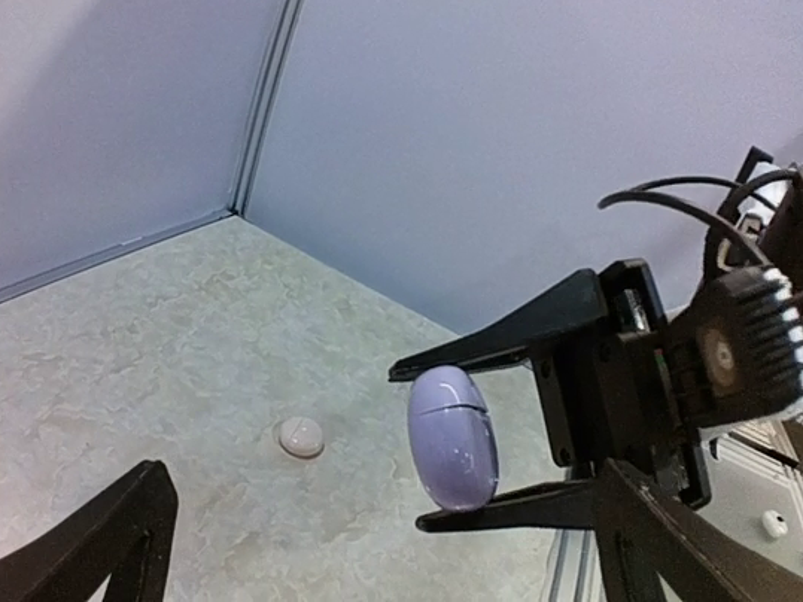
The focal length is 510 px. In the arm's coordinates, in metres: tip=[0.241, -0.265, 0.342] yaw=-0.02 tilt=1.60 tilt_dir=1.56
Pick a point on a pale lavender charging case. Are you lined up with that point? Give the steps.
Pale lavender charging case: at (450, 426)
Spot straight below the gripper: below the picture
Offset right in the picture ≈ 0.024 m
Offset up in the picture ≈ 0.040 m
Picture right, in the arm's axes = (cos(yaw), sin(yaw)) = (cos(-0.02), sin(-0.02)) = (1.000, -0.020)
Picture up, in the arm's axes = (-sin(yaw), cos(yaw)) = (0.020, 1.000)
Move = offset right × picture right + offset up × picture up = 0.024 × (1.000, -0.020) + 0.040 × (0.020, 1.000) = (0.025, 0.040) m
Target = tip + move = (0.241, -0.265) + (0.025, 0.040) = (0.266, -0.225) m
Distance to move = √(0.025² + 0.040²) = 0.047 m
Lined up (within 0.02 m)? 0.047 ≥ 0.02, so no
